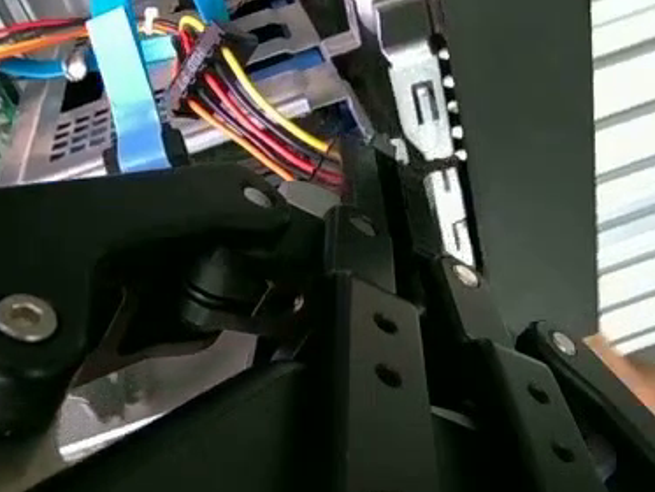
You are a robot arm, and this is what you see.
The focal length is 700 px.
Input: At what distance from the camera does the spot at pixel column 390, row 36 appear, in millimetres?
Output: Somewhere near 161 mm.
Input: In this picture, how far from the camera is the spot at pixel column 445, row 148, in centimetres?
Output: 18.2 cm, roughly.
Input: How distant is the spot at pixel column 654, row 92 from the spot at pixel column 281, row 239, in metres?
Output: Around 0.354 m, point to point.
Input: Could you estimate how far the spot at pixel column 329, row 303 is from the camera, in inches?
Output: The spot at pixel column 329, row 303 sits about 3.8 in away.
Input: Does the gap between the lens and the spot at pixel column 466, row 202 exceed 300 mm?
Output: no
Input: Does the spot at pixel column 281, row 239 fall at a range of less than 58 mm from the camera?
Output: no
